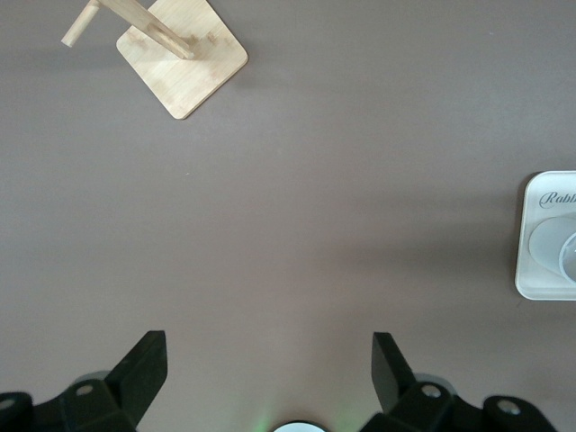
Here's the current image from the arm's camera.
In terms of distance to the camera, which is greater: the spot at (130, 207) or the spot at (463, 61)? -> spot at (130, 207)
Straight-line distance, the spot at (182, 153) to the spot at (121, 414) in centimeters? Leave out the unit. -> 55.9
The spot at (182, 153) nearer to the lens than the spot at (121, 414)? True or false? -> False
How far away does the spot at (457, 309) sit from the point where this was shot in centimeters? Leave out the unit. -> 61.9
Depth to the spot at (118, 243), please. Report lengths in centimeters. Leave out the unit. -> 64.1
